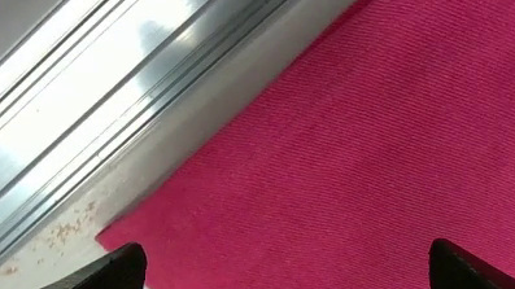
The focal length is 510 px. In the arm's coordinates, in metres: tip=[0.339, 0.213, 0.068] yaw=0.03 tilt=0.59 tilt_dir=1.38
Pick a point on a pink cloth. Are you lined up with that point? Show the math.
Pink cloth: pixel (497, 105)
Going straight down, the gripper lands at: (263, 193)
Error right in the picture ~ 0.095 m
Error up in the picture ~ 0.033 m
Picture right, in the arm's axes = (cos(yaw), sin(yaw)) = (cos(0.03), sin(0.03)) = (1.000, 0.030)
Picture up, in the arm's axes = (-sin(yaw), cos(yaw)) = (-0.030, 1.000)
Move = error right * picture right + error up * picture up = 0.095 * (1.000, 0.030) + 0.033 * (-0.030, 1.000) = (0.094, 0.036) m
Goal = tip + move = (0.339, 0.213) + (0.094, 0.036) = (0.433, 0.249) m
Length of the move = sqrt(0.094**2 + 0.036**2) = 0.101 m
Lined up (within 0.02 m)? 0.101 >= 0.02, so no
